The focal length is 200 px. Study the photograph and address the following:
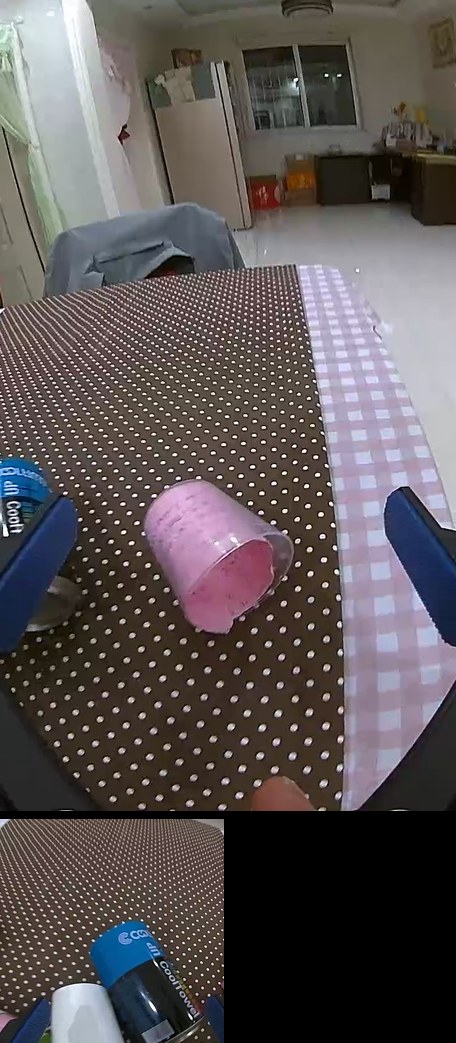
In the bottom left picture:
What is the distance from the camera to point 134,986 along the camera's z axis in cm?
17.4

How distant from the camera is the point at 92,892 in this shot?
322 mm

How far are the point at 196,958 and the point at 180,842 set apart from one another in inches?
12.86

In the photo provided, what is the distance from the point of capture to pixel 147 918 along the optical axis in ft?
0.976

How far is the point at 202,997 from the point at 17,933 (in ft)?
0.884

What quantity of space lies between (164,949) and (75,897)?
0.517 feet

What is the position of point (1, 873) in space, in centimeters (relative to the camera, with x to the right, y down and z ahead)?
(-22.1, -11.5, 34.5)

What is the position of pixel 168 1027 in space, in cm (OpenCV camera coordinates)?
(4.6, 8.1, 15.2)

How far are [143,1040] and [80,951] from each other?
0.463ft

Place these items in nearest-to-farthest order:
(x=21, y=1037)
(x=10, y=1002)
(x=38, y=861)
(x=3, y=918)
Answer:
(x=21, y=1037) → (x=10, y=1002) → (x=3, y=918) → (x=38, y=861)

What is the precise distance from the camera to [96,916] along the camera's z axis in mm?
294

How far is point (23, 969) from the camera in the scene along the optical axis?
23.9 cm

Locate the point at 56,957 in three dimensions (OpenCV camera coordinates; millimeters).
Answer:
(-72, 33, 253)

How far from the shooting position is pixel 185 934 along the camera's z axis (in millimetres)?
286

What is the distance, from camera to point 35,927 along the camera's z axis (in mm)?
277

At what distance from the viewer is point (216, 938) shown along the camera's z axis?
0.934 ft

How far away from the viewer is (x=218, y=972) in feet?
0.825

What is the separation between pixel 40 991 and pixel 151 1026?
13.8 cm

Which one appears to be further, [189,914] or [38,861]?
[38,861]

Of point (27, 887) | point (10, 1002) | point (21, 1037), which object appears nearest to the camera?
point (21, 1037)

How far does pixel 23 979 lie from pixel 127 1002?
139mm
